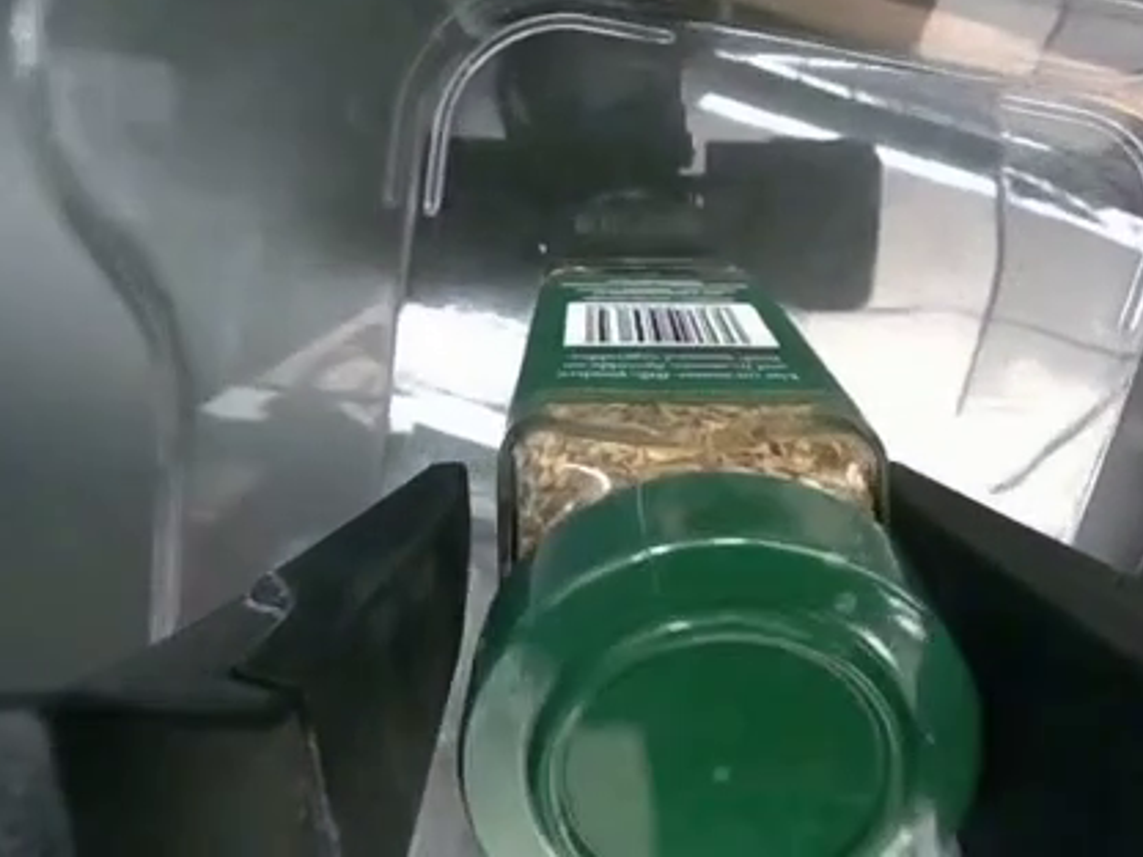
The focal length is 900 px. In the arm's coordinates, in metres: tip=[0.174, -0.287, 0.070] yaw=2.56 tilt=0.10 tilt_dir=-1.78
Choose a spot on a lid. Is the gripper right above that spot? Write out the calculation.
Lid: at (726, 693)
Where the gripper would land: (686, 507)
Offset right in the image ≈ 0.002 m
Offset up in the image ≈ 0.001 m
Image right, in the arm's axes = (cos(yaw), sin(yaw)) = (cos(2.56), sin(2.56)) = (-0.836, 0.549)
Image up, in the arm's axes = (-sin(yaw), cos(yaw)) = (-0.549, -0.836)
Move = offset right × image right + offset up × image up = 0.002 × (-0.836, 0.549) + 0.001 × (-0.549, -0.836) = (-0.002, 0.000) m
Goal = tip + move = (0.174, -0.287) + (-0.002, 0.000) = (0.172, -0.287) m
Length of the move = √((-0.002)² + 0.000²) = 0.002 m
Lined up (within 0.02 m)? 0.002 < 0.02, so yes
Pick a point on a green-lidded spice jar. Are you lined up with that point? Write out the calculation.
Green-lidded spice jar: at (688, 528)
Where the gripper would land: (686, 507)
Offset right in the image ≈ -0.002 m
Offset up in the image ≈ 0.012 m, ignoring height (the point only appears below the landing spot because of the viewpoint)
Image right, in the arm's axes = (cos(yaw), sin(yaw)) = (cos(2.56), sin(2.56)) = (-0.836, 0.549)
Image up, in the arm's axes = (-sin(yaw), cos(yaw)) = (-0.549, -0.836)
Move = offset right × image right + offset up × image up = -0.002 × (-0.836, 0.549) + 0.012 × (-0.549, -0.836) = (-0.005, -0.011) m
Goal = tip + move = (0.174, -0.287) + (-0.005, -0.011) = (0.169, -0.298) m
Length of the move = √((-0.005)² + (-0.011)²) = 0.012 m
Lined up (within 0.02 m)? 0.012 < 0.02, so yes
